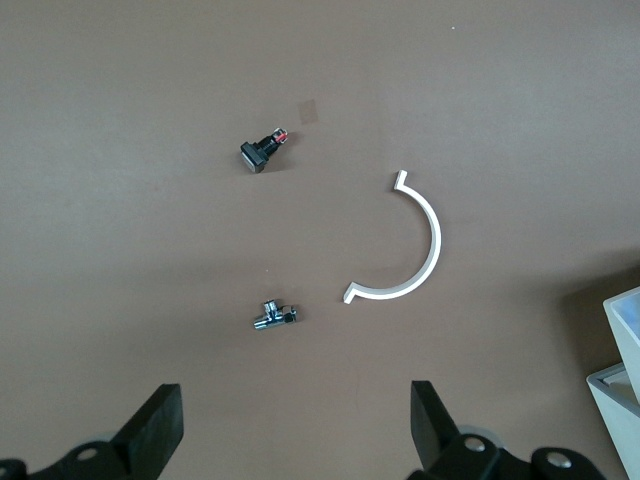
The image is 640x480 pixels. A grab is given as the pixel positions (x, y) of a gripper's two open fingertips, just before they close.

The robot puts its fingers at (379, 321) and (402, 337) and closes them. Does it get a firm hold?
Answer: No

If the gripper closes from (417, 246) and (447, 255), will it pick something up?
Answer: Yes

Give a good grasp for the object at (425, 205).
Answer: [[418, 256], [439, 265]]

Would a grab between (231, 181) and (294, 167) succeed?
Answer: No

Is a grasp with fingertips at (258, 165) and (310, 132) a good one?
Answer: No

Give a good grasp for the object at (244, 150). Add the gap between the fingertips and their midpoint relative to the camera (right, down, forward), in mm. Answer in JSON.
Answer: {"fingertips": [[260, 132], [278, 167]], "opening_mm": 51, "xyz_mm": [-71, -124, 510]}

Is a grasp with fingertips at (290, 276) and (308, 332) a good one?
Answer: No

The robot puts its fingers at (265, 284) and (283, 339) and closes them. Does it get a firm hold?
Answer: Yes

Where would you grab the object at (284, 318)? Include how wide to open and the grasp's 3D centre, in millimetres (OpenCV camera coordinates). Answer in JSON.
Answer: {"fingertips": [[267, 292], [281, 331]], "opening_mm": 60, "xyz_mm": [-69, 96, 554]}

